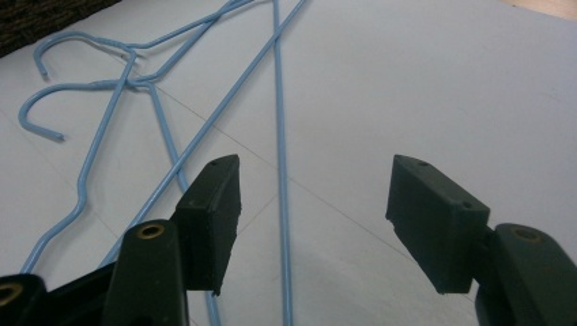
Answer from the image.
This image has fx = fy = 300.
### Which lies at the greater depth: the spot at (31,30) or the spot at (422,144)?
The spot at (31,30).

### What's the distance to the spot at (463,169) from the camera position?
7.3 inches.

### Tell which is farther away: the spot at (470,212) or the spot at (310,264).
The spot at (310,264).

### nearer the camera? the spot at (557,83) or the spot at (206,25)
The spot at (557,83).

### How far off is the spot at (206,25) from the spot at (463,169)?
10.0 inches.

